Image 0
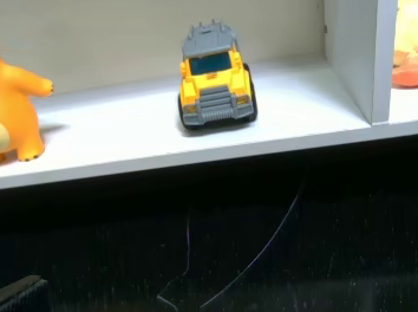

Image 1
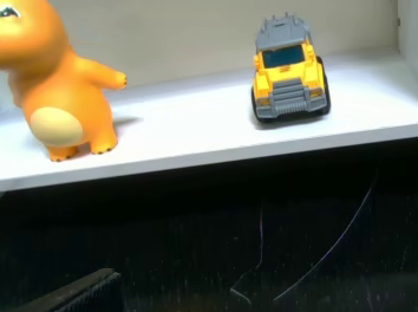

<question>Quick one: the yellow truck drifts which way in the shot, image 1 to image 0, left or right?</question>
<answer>left</answer>
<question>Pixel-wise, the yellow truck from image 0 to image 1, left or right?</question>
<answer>right</answer>
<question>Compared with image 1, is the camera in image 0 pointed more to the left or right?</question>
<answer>right</answer>
